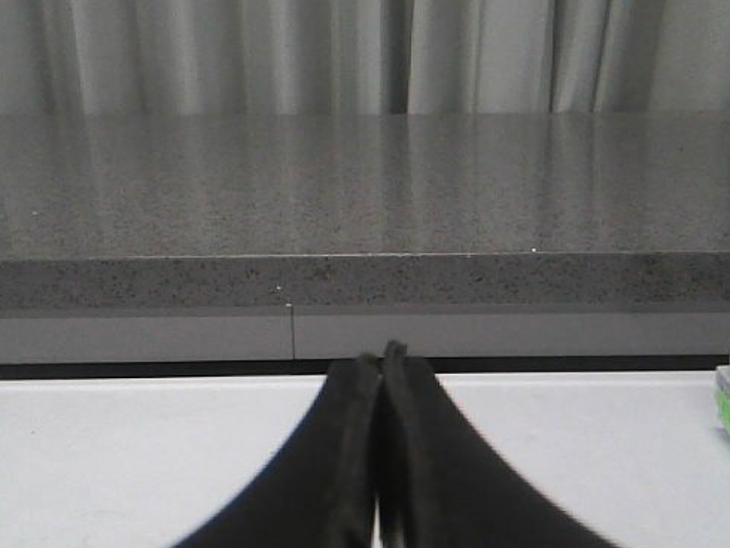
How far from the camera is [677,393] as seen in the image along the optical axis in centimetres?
52.2

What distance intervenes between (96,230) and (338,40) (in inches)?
23.53

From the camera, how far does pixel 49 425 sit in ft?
1.65

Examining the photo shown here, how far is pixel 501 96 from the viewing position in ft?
3.49

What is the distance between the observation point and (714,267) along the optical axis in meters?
0.52

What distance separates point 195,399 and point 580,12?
787 mm

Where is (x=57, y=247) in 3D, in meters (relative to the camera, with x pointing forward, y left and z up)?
(0.544, 0.226, 0.020)

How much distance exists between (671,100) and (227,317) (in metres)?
0.86

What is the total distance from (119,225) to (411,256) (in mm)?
244

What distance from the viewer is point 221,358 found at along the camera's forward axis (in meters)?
0.56

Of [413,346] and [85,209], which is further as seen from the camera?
[85,209]

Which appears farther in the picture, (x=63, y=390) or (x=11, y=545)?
(x=63, y=390)

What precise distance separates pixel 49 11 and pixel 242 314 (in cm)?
76.2

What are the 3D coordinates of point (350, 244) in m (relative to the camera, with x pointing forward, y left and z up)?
(0.537, 0.010, 0.021)

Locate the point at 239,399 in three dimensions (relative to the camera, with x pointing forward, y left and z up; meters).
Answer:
(0.526, 0.089, -0.089)

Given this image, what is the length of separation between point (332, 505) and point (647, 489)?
0.40 m

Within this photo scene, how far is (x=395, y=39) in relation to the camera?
3.441ft

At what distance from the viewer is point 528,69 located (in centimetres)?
104.0

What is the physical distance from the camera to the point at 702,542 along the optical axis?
1.267 ft

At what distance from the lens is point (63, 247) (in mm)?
544

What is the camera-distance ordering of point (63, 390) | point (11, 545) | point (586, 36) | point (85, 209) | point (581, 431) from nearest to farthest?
1. point (11, 545)
2. point (581, 431)
3. point (63, 390)
4. point (85, 209)
5. point (586, 36)

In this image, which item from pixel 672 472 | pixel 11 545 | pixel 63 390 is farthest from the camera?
pixel 63 390
